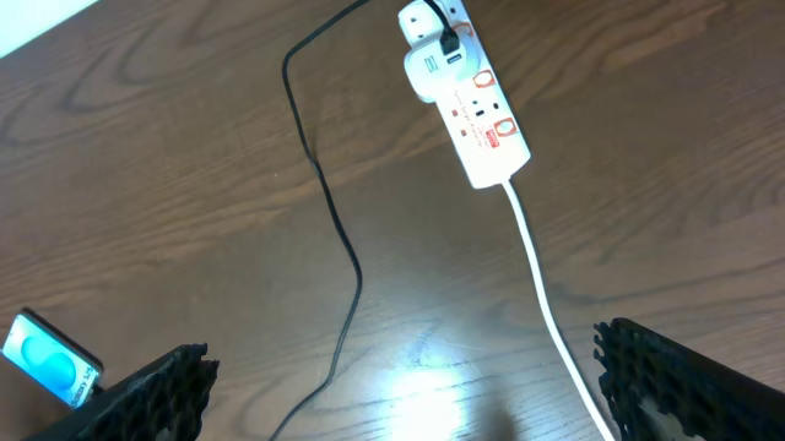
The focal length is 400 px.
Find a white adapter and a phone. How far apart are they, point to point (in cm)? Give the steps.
White adapter: at (454, 80), depth ≈ 37.4 cm
Phone: at (39, 349), depth ≈ 52.3 cm
Offset in the image plane ≈ 60.7 cm
Depth offset = 52.3 - 37.4 = 14.9 cm
Distance = √(offset in the image plane² + depth offset²) = √(60.7² + 14.9²) = 62.5 cm
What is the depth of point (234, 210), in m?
0.477
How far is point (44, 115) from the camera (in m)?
0.526
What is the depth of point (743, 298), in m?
0.379
